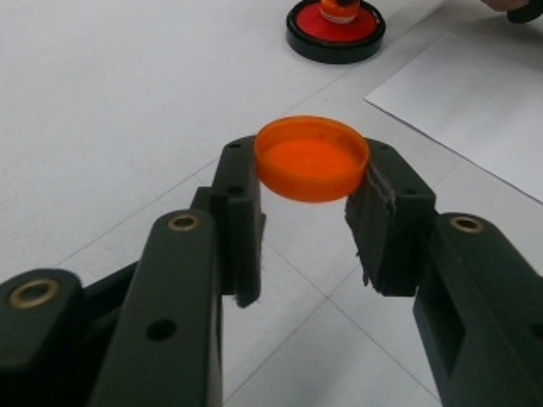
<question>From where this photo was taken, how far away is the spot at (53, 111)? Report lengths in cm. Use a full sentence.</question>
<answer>The picture puts the spot at (53, 111) at a depth of 22.1 cm.</answer>
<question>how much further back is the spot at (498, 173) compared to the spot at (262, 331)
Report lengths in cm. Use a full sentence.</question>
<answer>Compared with the spot at (262, 331), the spot at (498, 173) is farther from the lens by 4.4 cm.</answer>
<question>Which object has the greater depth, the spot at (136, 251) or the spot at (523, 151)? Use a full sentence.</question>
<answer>Of the spot at (136, 251) and the spot at (523, 151), the one farther from the camera is the spot at (523, 151).</answer>
